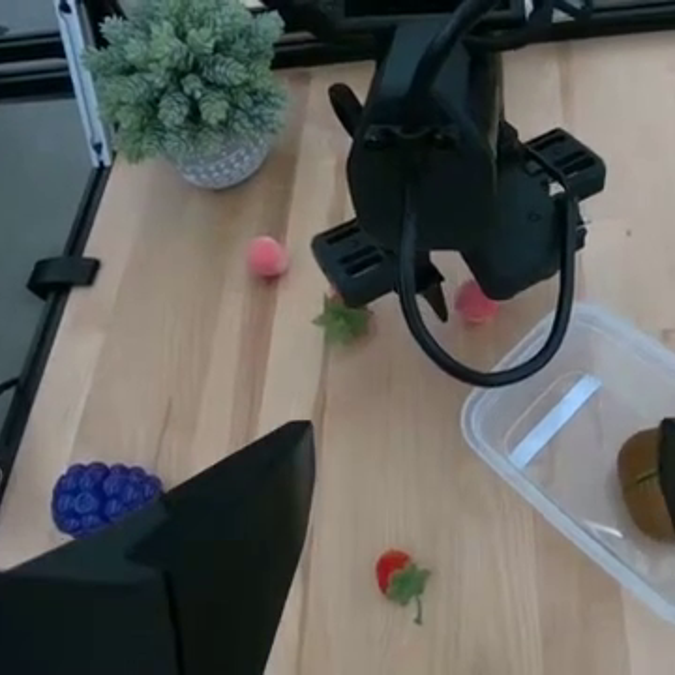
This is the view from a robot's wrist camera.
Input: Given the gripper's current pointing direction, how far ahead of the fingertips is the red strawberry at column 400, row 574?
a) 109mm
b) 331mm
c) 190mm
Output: c
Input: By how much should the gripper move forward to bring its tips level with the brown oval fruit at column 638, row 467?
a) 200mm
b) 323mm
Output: a
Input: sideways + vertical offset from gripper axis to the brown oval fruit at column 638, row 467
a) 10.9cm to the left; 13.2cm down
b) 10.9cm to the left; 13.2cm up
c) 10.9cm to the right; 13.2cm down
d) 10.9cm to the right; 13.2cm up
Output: c
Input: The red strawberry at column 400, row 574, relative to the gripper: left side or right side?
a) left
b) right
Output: a
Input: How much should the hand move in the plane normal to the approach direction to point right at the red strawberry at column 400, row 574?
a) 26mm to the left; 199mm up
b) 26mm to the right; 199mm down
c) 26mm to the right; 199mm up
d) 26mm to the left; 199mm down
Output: d
